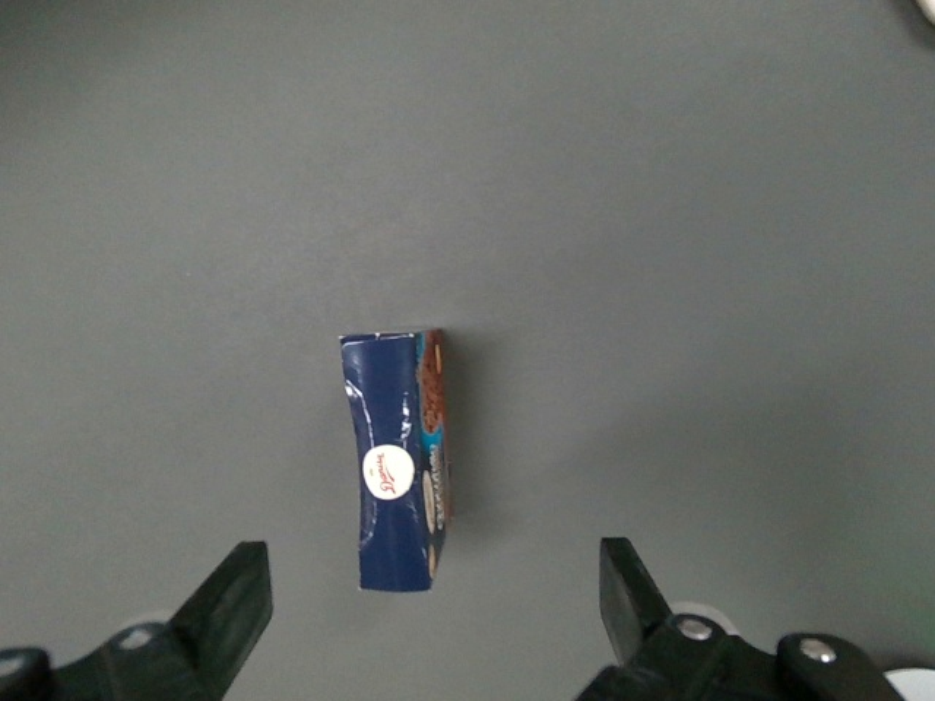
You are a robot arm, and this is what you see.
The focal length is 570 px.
Prompt: Do I correct left or right to get aligned with the box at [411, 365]?
(A) right (B) left
Response: B

Prompt: How far does the arm still need to advance before the fingertips are even with the box?
(A) 32 mm (B) 51 mm (C) 81 mm (D) 130 mm
Response: D

